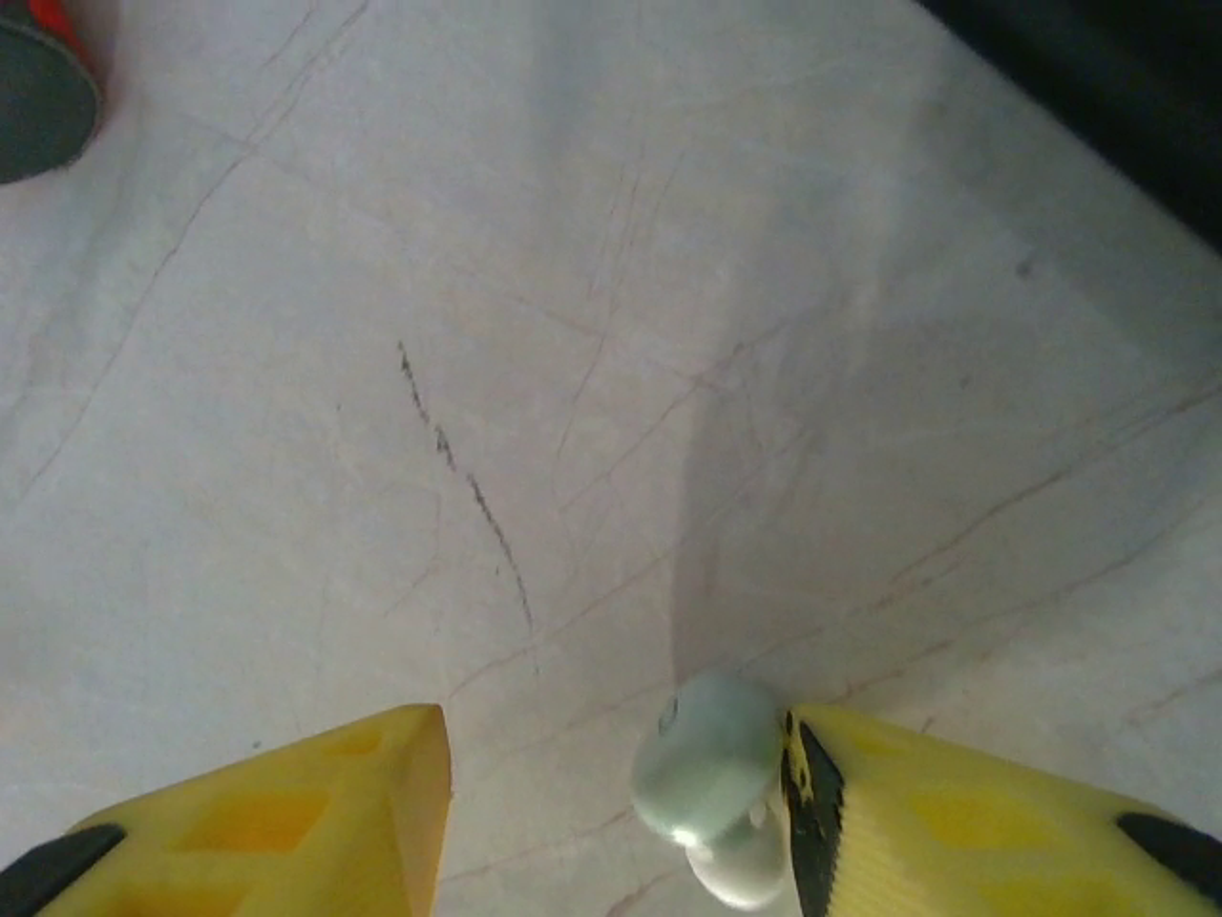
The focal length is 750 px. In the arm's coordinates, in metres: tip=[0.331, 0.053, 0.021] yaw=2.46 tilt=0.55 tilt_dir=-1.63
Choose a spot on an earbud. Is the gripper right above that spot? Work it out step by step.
Earbud: pixel (707, 772)
Going straight down, the gripper lands at: (639, 714)
Error right in the picture: about 0.013 m
Error up in the picture: about -0.001 m
Picture right, in the arm's axes = (cos(yaw), sin(yaw)) = (cos(2.46), sin(2.46)) = (-0.777, 0.630)
Picture up, in the arm's axes = (-sin(yaw), cos(yaw)) = (-0.630, -0.777)
Move = error right * picture right + error up * picture up = 0.013 * (-0.777, 0.630) + (-0.001) * (-0.630, -0.777) = (-0.009, 0.009) m
New position = tip + move = (0.331, 0.053) + (-0.009, 0.009) = (0.322, 0.062) m
Length of the move = sqrt((-0.009)^2 + 0.009^2) = 0.013 m
Lined up (within 0.02 m)? 0.013 < 0.02, so yes
